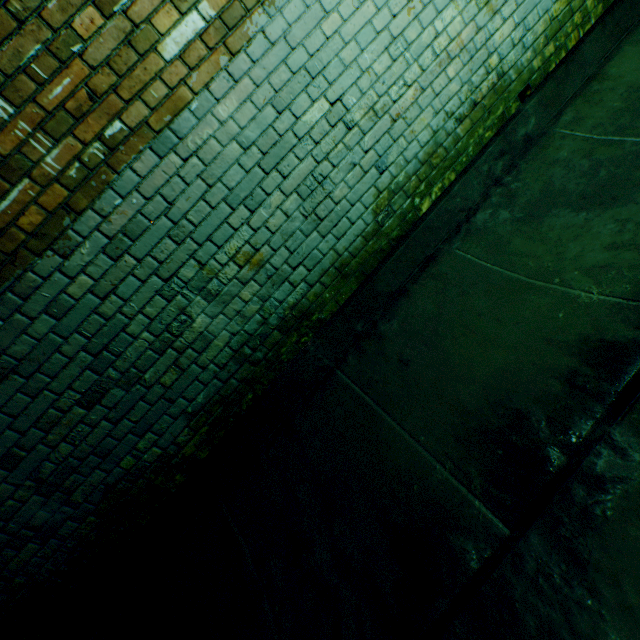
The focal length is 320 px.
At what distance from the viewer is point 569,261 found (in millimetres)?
1952

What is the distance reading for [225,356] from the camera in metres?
2.26

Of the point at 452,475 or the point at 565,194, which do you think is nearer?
the point at 452,475

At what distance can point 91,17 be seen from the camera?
157 cm

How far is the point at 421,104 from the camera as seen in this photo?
2303mm

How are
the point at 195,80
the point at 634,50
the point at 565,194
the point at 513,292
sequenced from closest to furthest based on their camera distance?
the point at 195,80 < the point at 513,292 < the point at 565,194 < the point at 634,50

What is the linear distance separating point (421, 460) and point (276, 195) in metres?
1.85

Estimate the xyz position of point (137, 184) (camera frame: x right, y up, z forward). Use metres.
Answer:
(-1.04, 0.77, 1.83)

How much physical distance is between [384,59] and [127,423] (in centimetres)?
298

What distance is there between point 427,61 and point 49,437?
139 inches

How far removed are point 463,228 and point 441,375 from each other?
3.86 ft

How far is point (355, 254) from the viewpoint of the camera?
241cm

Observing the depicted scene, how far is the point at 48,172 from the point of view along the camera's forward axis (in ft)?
5.48

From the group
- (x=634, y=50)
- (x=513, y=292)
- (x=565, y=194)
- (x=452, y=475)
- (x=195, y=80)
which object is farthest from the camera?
(x=634, y=50)

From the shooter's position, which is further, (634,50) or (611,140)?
(634,50)

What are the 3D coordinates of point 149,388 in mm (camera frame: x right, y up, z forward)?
(-1135, -456, 2131)

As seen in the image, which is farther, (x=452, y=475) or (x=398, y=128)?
(x=398, y=128)

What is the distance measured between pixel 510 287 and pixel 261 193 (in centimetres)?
173

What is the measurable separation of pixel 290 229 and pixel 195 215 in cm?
61

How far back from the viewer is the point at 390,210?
2.42 metres

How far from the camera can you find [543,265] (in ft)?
6.70

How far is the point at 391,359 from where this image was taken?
7.33 ft

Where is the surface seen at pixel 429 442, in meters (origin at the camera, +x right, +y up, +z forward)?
(0.62, -0.70, 1.82)
